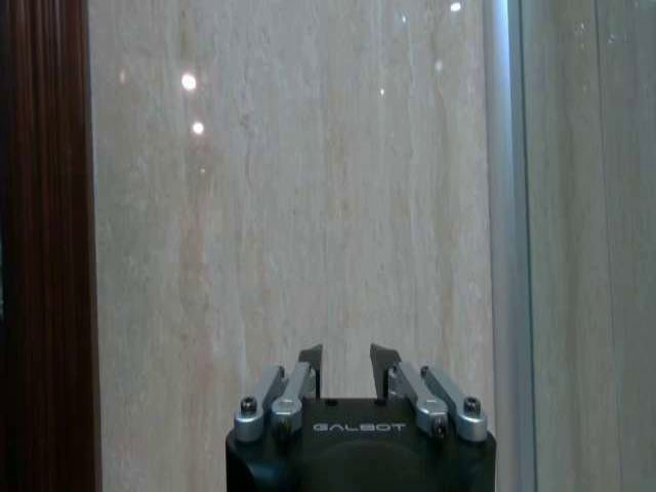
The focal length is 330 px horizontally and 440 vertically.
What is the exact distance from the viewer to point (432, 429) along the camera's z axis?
126 millimetres

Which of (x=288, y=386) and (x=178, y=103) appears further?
(x=178, y=103)

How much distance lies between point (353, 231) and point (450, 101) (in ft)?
0.68

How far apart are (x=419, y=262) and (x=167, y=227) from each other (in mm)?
310

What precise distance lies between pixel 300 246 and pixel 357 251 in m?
0.07

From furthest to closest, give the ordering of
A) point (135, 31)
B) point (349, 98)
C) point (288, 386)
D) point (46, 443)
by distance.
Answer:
point (349, 98), point (135, 31), point (46, 443), point (288, 386)

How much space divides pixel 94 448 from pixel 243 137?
0.28 metres

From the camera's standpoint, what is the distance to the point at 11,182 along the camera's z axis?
0.29 meters

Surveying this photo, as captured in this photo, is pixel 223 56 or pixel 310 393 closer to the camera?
pixel 310 393

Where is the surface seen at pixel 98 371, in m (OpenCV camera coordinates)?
(-0.228, 0.089, 0.322)

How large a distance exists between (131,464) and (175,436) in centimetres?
4.4

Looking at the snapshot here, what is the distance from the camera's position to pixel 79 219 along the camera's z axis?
0.30 metres

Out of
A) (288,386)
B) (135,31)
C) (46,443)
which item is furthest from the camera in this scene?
(135,31)

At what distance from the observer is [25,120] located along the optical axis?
0.965ft

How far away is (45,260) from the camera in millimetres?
293

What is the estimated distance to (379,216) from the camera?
16.94 inches

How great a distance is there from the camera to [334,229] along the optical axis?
0.41m

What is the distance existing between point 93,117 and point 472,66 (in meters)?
0.48

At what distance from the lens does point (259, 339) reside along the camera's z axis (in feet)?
1.24

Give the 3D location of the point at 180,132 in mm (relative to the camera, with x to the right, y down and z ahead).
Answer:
(-161, -95, 354)

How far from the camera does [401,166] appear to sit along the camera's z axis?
44.2cm

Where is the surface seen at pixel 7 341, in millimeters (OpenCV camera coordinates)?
(-285, 60, 289)
